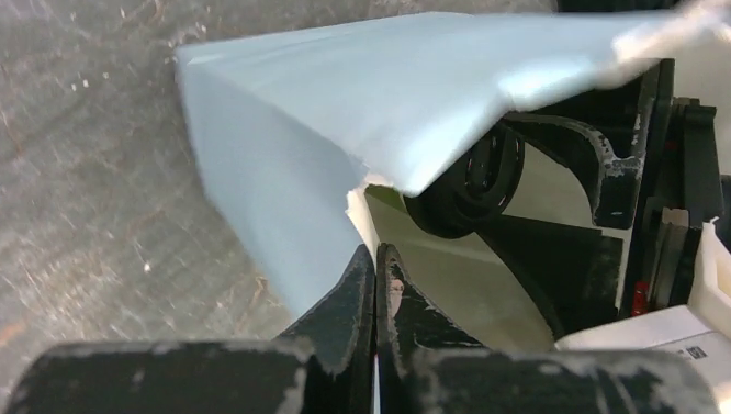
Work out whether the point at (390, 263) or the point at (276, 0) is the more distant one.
I think the point at (276, 0).
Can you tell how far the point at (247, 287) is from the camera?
Its depth is about 373 mm.
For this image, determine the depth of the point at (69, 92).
It's 321 mm away.
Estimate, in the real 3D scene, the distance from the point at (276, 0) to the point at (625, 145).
About 318 mm apart.
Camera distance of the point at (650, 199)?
Looks like 164 mm.
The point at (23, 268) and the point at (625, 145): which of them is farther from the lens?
The point at (23, 268) is deeper.
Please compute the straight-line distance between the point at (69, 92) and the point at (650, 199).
Best guess: 346 mm.
